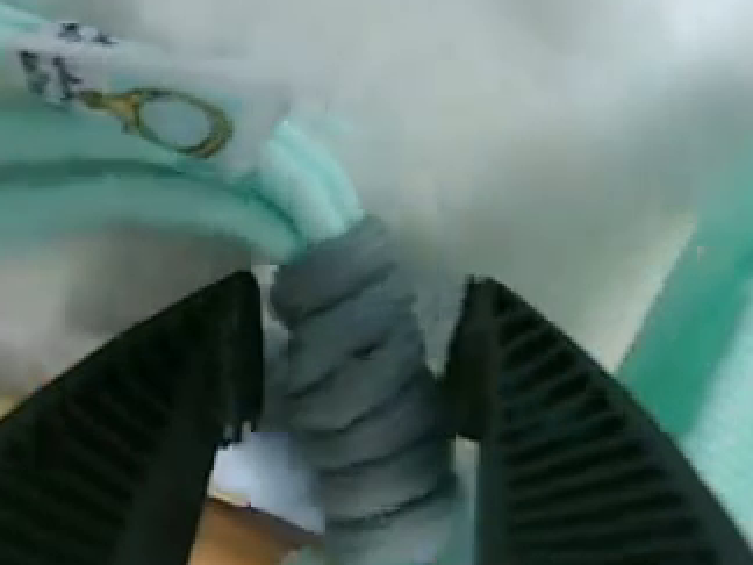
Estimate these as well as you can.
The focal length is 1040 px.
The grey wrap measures 1.9 centimetres across.
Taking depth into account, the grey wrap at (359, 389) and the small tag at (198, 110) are 4.0 centimetres apart.
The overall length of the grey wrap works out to 4.0 centimetres.
